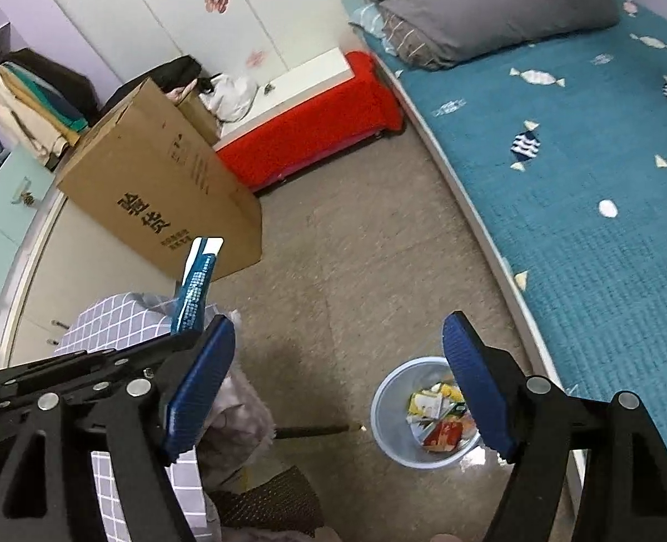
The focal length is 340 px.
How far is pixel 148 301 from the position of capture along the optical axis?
56.1cm

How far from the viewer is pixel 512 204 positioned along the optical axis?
23.69 inches

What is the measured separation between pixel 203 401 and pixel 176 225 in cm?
128.5

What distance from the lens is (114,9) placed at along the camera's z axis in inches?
38.10

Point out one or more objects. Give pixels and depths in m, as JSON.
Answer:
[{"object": "bin", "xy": [426, 411], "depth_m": 0.806}, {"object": "packet", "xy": [195, 286], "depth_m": 0.168}]

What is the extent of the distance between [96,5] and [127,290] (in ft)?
4.33

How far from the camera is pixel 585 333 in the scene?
431 millimetres

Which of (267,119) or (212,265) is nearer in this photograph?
(212,265)

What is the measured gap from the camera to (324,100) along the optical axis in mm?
1245

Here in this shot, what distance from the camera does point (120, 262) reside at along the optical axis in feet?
4.01

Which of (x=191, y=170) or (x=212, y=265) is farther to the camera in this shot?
(x=191, y=170)

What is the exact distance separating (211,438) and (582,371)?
578 mm

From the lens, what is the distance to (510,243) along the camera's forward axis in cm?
57.4

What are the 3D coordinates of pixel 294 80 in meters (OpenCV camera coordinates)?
(-0.179, -0.835, 1.346)

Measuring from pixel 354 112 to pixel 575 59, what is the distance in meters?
0.90

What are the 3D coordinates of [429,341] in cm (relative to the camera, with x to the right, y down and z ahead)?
(28.4, 21.5, 98.6)

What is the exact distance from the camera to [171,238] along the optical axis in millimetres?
1269

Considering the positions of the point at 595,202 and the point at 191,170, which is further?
the point at 191,170
